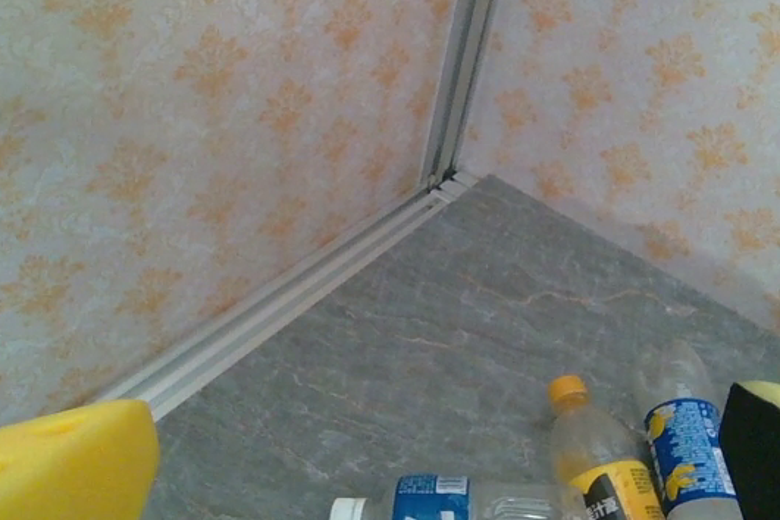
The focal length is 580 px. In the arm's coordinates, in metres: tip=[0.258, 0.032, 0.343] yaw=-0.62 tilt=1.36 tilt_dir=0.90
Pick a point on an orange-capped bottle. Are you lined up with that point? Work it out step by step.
Orange-capped bottle: at (598, 466)
Spot straight below the gripper: below the picture
Gap right in the picture: about 0.170 m
Gap up in the picture: about 0.147 m
Picture right, in the arm's axes = (cos(yaw), sin(yaw)) = (cos(-0.62), sin(-0.62)) = (0.814, -0.581)
Picture up, in the arm's axes = (-sin(yaw), cos(yaw)) = (0.581, 0.814)
Move = gap right * picture right + gap up * picture up = 0.170 * (0.814, -0.581) + 0.147 * (0.581, 0.814) = (0.224, 0.021) m
Goal = tip + move = (0.258, 0.032) + (0.224, 0.021) = (0.482, 0.053) m
Distance to move = sqrt(0.224^2 + 0.021^2) = 0.225 m
Lined up (within 0.02 m)? 0.225 >= 0.02, so no
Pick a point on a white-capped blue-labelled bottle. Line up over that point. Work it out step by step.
White-capped blue-labelled bottle: at (451, 516)
Spot straight below the gripper: below the picture
Gap right in the picture: about 0.066 m
Gap up in the picture: about 0.104 m
Picture right, in the arm's axes = (cos(yaw), sin(yaw)) = (cos(-0.62), sin(-0.62)) = (0.814, -0.581)
Picture up, in the arm's axes = (-sin(yaw), cos(yaw)) = (0.581, 0.814)
Move = gap right * picture right + gap up * picture up = 0.066 * (0.814, -0.581) + 0.104 * (0.581, 0.814) = (0.114, 0.046) m
Goal = tip + move = (0.258, 0.032) + (0.114, 0.046) = (0.372, 0.078) m
Distance to move = sqrt(0.114^2 + 0.046^2) = 0.123 m
Lined up to begin with (within 0.02 m)? 0.123 >= 0.02, so no
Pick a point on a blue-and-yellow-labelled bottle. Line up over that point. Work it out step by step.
Blue-and-yellow-labelled bottle: at (688, 435)
Spot straight below the gripper: below the picture
Gap right in the picture: about 0.248 m
Gap up in the picture: about 0.179 m
Picture right, in the arm's axes = (cos(yaw), sin(yaw)) = (cos(-0.62), sin(-0.62)) = (0.814, -0.581)
Picture up, in the arm's axes = (-sin(yaw), cos(yaw)) = (0.581, 0.814)
Move = gap right * picture right + gap up * picture up = 0.248 * (0.814, -0.581) + 0.179 * (0.581, 0.814) = (0.306, 0.002) m
Goal = tip + move = (0.258, 0.032) + (0.306, 0.002) = (0.564, 0.034) m
Distance to move = sqrt(0.306^2 + 0.002^2) = 0.306 m
Lined up to begin with (within 0.02 m)? 0.306 >= 0.02, so no
